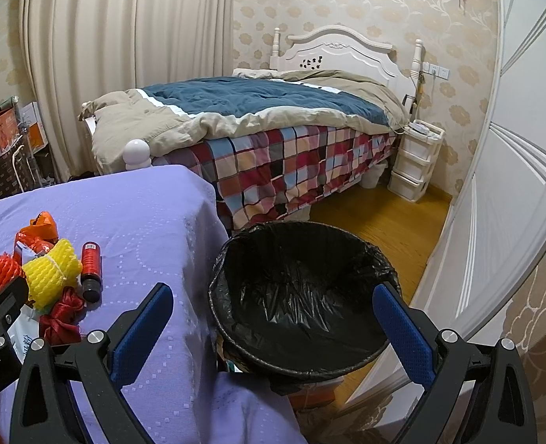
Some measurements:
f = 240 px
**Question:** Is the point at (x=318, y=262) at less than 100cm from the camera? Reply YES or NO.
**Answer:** YES

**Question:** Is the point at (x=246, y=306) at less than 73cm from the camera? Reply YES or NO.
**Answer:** YES

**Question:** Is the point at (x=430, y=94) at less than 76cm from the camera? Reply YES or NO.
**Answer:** NO

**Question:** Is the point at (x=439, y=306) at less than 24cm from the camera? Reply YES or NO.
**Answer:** NO

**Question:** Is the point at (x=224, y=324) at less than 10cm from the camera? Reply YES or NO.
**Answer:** NO

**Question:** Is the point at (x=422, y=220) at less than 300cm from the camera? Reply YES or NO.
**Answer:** YES

